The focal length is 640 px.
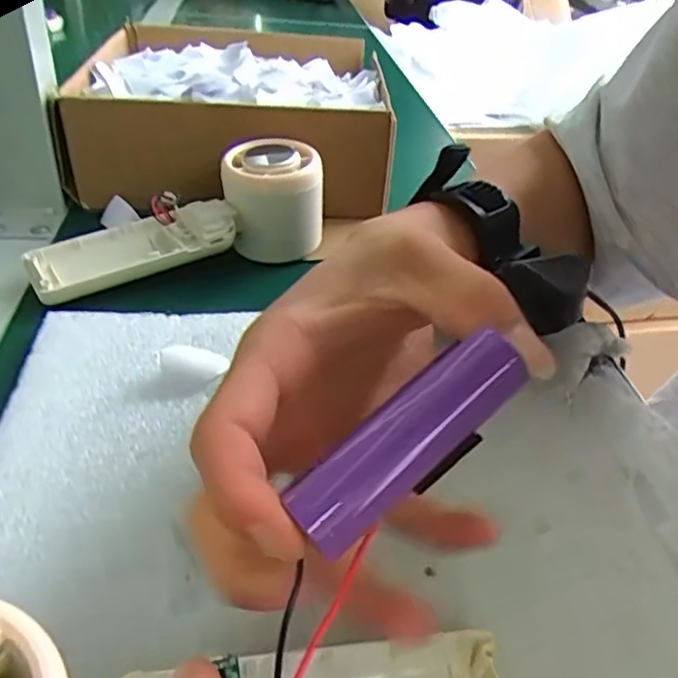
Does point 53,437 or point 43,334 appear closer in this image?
point 53,437

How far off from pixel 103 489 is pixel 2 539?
1.33 inches

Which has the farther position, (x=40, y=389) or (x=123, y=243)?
(x=123, y=243)

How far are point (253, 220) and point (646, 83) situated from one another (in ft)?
0.67

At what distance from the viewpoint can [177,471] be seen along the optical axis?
0.23 m

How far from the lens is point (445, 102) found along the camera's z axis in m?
1.08

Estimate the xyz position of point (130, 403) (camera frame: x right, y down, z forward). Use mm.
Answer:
(-84, 26, 259)

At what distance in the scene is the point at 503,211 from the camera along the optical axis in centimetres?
29.4

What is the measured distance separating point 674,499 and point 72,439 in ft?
0.74

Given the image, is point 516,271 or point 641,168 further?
point 641,168

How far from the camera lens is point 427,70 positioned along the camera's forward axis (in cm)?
105.5

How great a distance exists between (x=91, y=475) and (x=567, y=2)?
1914mm

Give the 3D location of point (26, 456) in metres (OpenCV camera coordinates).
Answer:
(-0.112, 0.042, 0.231)

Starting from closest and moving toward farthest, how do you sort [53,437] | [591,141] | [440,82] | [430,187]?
[53,437]
[430,187]
[591,141]
[440,82]

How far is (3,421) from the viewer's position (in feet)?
0.81

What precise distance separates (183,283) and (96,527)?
16.6 centimetres

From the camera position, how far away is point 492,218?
29.1cm

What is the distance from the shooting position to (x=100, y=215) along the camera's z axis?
40.3 centimetres

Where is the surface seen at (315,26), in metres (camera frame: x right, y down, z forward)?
(-0.038, -0.499, 1.027)

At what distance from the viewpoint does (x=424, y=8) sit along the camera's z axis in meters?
1.16

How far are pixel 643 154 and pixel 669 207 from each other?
1.11 inches

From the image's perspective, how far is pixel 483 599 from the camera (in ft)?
0.65

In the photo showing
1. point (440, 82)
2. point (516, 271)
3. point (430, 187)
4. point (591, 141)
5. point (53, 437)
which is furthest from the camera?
point (440, 82)
